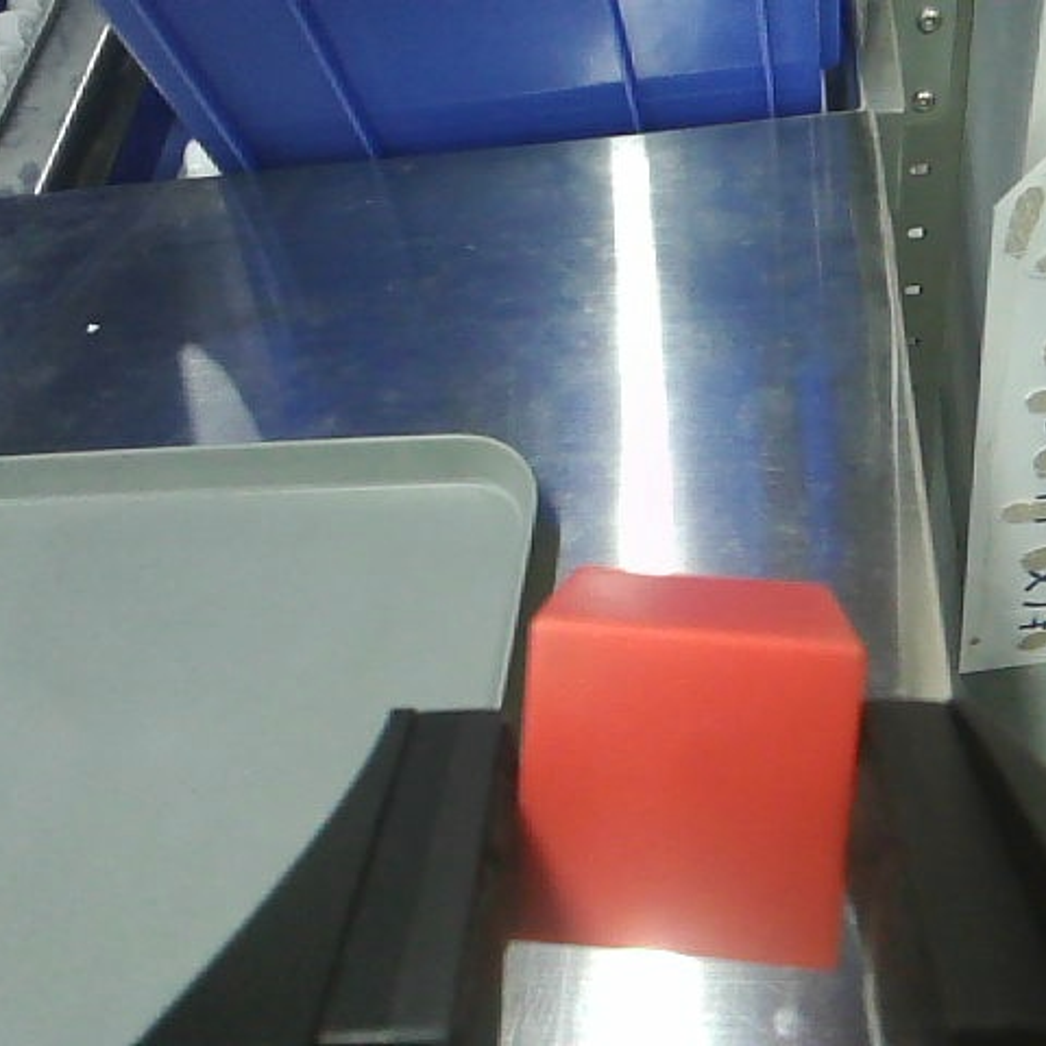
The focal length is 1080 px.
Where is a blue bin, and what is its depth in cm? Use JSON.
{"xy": [280, 81], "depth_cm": 51.9}
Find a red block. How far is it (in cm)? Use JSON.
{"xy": [691, 702], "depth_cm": 10.2}
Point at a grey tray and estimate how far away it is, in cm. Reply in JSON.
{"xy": [212, 619], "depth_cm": 35.9}
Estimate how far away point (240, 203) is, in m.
0.531
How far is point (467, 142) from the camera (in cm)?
55.3
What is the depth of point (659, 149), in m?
0.507
